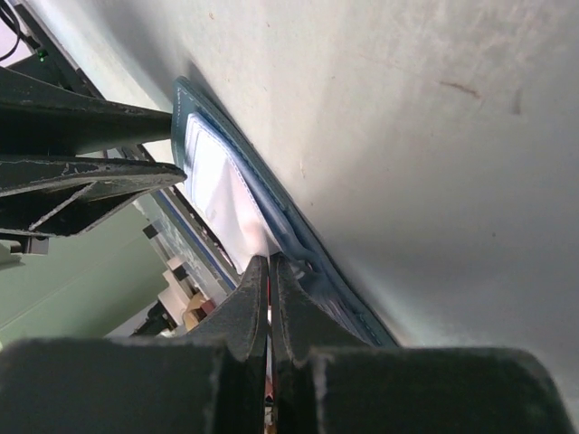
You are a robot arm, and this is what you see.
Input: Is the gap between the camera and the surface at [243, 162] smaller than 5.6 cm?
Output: No
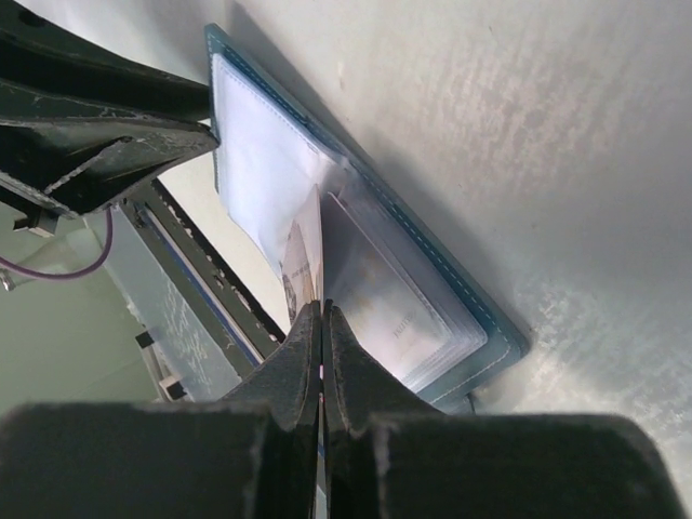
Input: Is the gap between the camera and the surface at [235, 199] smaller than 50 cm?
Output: Yes
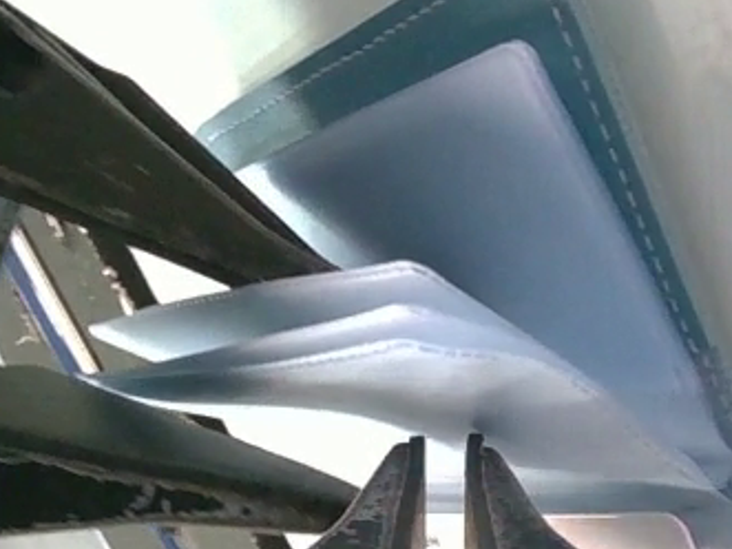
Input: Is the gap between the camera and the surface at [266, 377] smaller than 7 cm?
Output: No
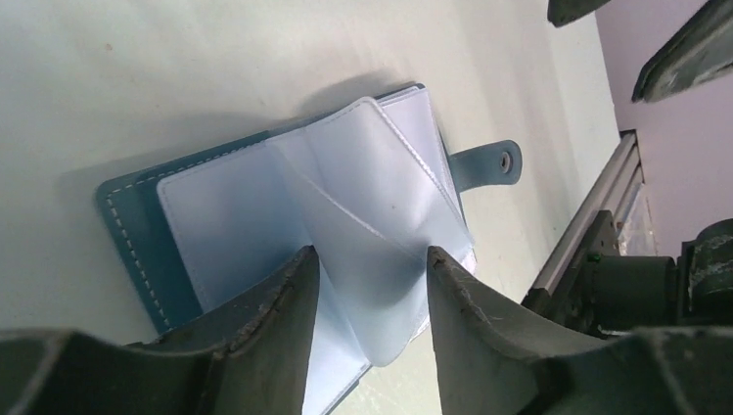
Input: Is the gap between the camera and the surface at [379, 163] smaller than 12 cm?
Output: No
